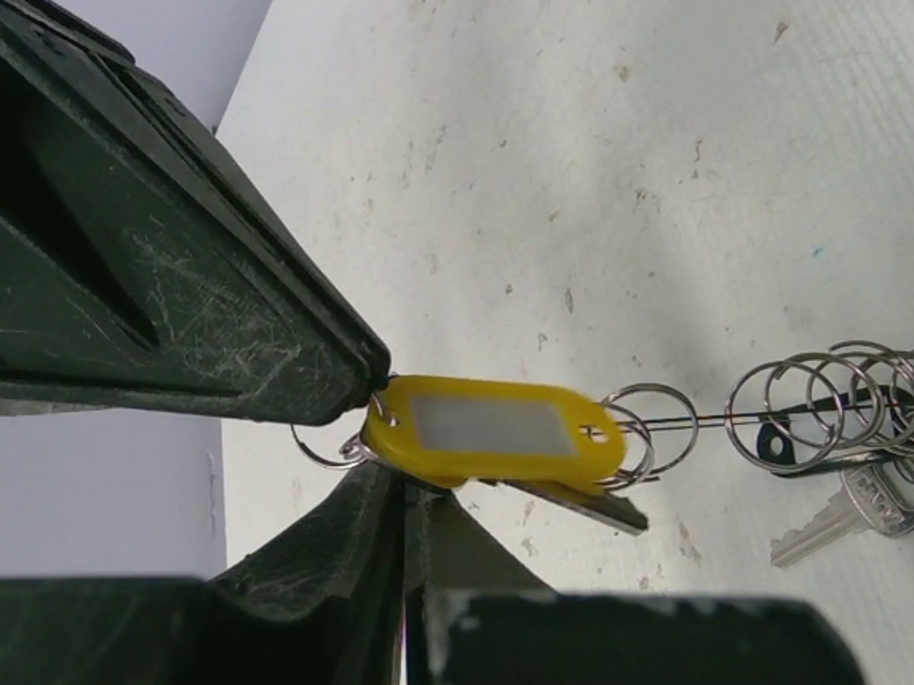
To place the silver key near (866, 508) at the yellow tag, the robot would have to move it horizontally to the left in the image.
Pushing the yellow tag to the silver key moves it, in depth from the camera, farther
